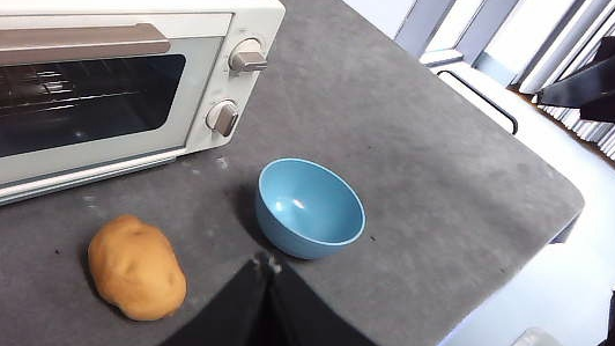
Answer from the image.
<question>Pushing it away from the image centre, which direction does the potato go: left or right?
a: right
b: left</question>
<answer>b: left</answer>
<question>With pixel columns counted from the left edge, is the potato's column minus the centre column negative or positive?
a: positive
b: negative</question>
<answer>b: negative</answer>
